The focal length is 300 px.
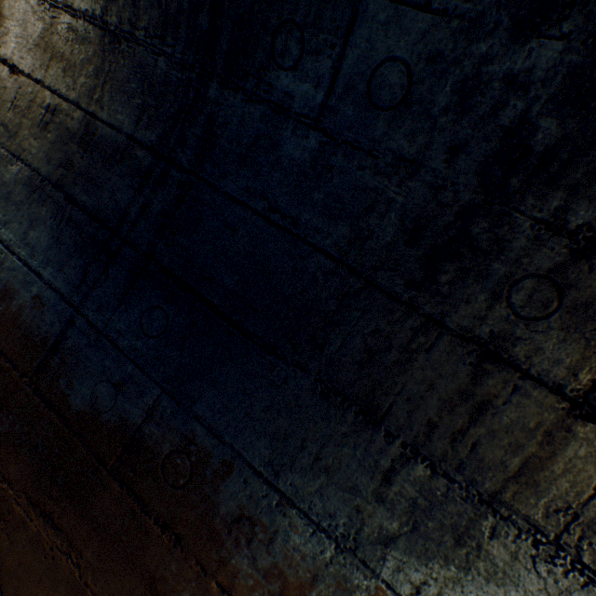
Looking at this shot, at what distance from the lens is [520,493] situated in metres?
0.74

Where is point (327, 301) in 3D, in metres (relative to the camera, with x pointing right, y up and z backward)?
(0.09, -0.01, -0.91)

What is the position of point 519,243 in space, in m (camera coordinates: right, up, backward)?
(0.55, 0.14, -0.75)

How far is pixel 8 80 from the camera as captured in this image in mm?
1396

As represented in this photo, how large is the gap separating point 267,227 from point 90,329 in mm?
769

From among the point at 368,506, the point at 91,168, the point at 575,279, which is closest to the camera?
the point at 575,279

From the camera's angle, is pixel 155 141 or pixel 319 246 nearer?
pixel 319 246

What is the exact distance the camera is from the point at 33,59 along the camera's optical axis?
135 cm

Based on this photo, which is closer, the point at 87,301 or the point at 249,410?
the point at 249,410

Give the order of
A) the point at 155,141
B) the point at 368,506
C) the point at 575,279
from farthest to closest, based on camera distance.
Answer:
the point at 155,141
the point at 368,506
the point at 575,279

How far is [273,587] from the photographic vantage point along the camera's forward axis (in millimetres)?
846

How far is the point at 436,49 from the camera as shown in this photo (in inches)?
28.0

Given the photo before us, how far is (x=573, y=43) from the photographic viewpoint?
0.60m

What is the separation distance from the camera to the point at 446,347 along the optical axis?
813 millimetres

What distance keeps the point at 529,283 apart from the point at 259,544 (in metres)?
1.03

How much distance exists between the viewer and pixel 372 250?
2.87 feet

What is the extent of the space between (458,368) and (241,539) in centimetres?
80

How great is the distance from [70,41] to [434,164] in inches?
62.5

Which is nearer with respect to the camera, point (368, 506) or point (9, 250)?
point (368, 506)

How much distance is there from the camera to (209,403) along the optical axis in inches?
37.9

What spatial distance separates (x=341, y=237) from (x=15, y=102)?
5.47 ft

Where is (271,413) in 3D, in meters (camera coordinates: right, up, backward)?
(-0.08, -0.36, -0.91)

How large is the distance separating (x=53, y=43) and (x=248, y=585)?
7.19 ft
